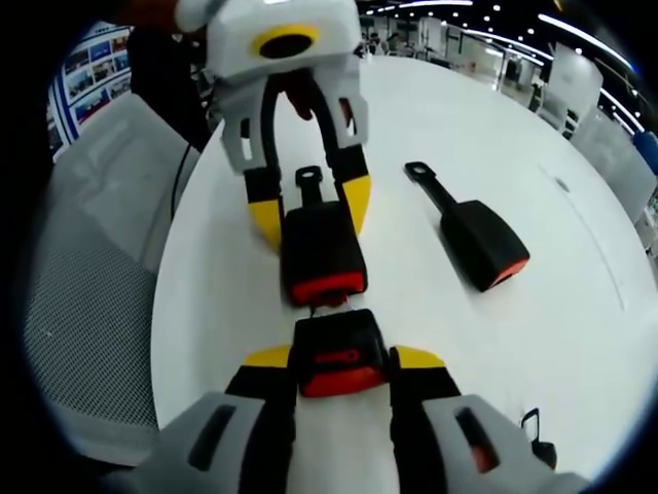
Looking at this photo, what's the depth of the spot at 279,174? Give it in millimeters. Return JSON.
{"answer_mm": 133}
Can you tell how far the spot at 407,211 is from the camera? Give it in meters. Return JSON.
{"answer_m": 0.182}
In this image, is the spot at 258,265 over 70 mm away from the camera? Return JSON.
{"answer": true}
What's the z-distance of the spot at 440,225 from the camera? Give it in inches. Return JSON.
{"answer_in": 6.7}
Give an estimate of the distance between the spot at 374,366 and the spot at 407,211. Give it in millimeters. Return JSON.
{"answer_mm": 133}
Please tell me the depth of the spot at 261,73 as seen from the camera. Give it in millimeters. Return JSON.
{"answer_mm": 89}
